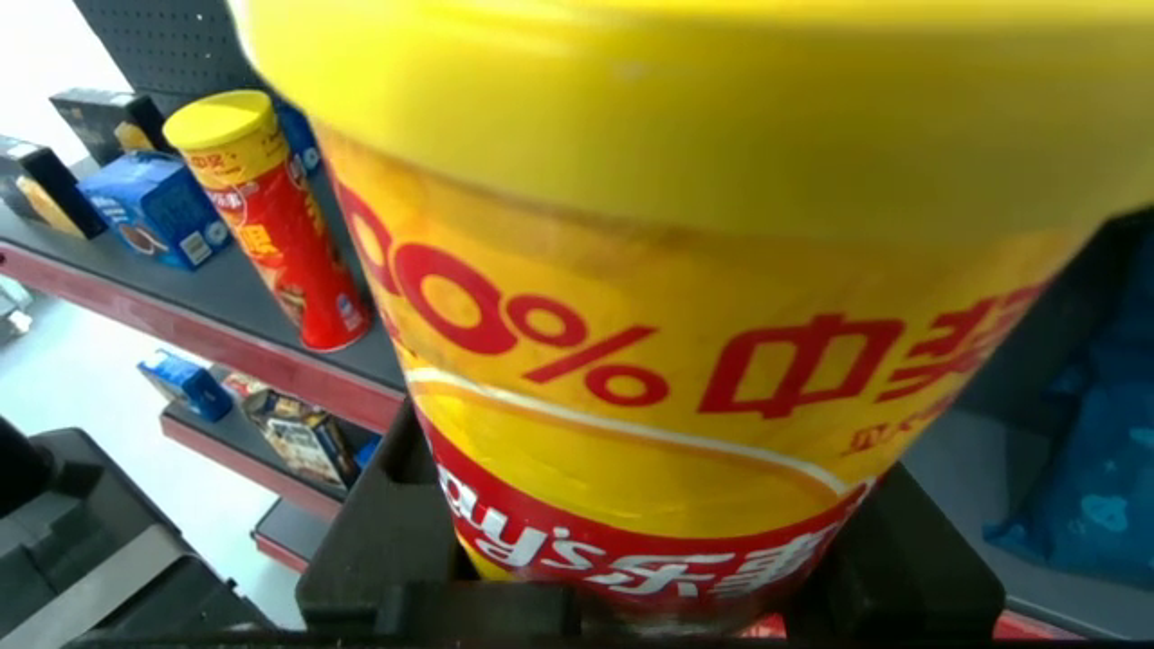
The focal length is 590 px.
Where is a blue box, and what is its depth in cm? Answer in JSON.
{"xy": [146, 197], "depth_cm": 58.3}
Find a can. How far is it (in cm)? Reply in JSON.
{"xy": [226, 136], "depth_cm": 37.6}
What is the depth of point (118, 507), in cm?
52.9
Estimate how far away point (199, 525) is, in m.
1.55
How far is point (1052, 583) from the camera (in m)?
0.31
